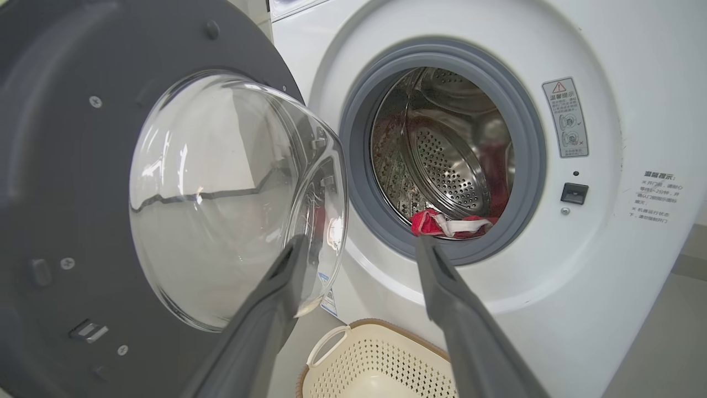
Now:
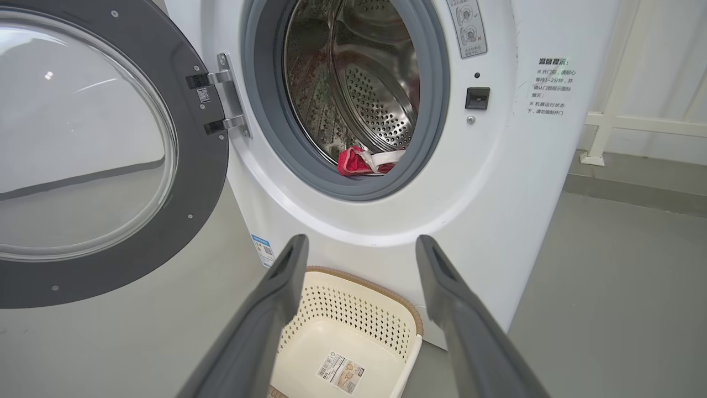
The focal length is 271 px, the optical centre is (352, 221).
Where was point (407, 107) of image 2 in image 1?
[477, 169]
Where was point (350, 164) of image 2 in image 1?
[424, 226]
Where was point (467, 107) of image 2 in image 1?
[563, 200]
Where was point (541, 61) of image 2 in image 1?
[647, 173]
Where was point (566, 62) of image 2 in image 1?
[673, 177]
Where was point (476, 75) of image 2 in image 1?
[575, 173]
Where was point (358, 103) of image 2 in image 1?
[425, 161]
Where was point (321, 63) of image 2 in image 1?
[395, 125]
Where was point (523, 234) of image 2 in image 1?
[615, 327]
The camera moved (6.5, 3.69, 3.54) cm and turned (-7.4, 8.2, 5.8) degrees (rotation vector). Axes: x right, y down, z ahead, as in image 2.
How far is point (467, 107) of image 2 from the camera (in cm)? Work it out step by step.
Match in image 1: (563, 200)
Lens distortion: small
With the camera's turn undone = (563, 200) rotated by (7.4, -8.2, -5.8) degrees = (506, 150)
Parallax in y = 150 - 107 = 43 px
Pixels from centre = 150 - 221 = -71 px
Depth = (focal length * move down - pixels from centre * move ahead) / parallax = (271 * 3.69 - (-71) * 3.54) / 43 = (999.99 - (-251.34)) / 43 = 1251.33 / 43 = 29.1 cm
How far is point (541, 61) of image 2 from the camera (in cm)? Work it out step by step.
Match in image 1: (647, 173)
Lens distortion: too large to triangulate
Estimated depth ≈ 22.8 cm
